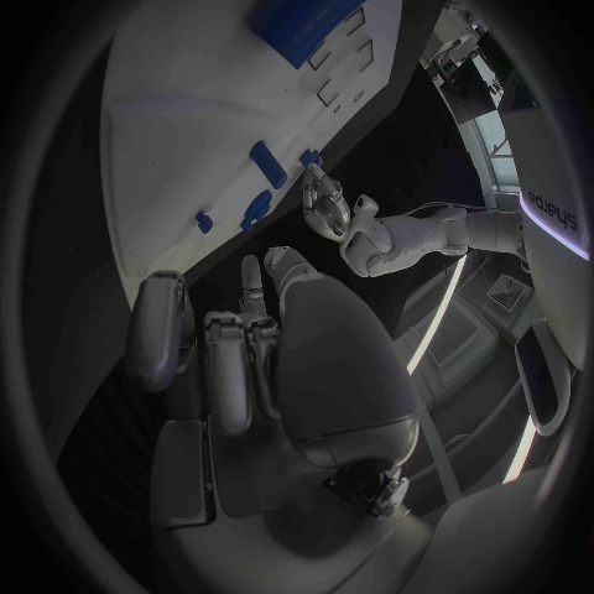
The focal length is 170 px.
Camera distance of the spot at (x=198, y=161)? Depth: 8.4 cm.
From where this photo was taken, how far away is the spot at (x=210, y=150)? 8.5 cm.
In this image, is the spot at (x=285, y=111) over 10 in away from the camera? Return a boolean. false
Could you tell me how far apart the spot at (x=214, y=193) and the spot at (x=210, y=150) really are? Roughly 4.7 cm.
